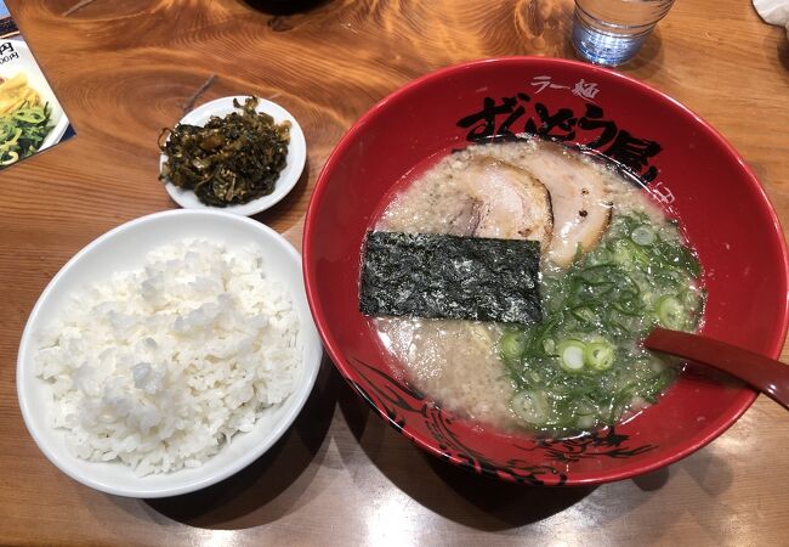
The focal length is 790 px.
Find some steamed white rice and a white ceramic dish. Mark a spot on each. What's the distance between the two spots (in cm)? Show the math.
Steamed white rice: pixel (170, 356), depth ≈ 33.2 cm
White ceramic dish: pixel (129, 258), depth ≈ 37.8 cm
Difference across the image ≈ 5.3 cm
Depth difference = 37.8 - 33.2 = 4.6 cm
Straight-line distance = √(difference across the image² + depth difference²) = √(5.3² + 4.6²) = 7.0 cm
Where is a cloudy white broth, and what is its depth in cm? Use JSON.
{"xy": [577, 289], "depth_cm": 34.9}
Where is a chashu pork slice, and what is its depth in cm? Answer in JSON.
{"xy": [572, 199], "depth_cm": 37.2}
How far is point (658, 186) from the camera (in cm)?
36.9
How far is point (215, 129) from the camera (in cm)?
41.7
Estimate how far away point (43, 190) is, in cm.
41.8
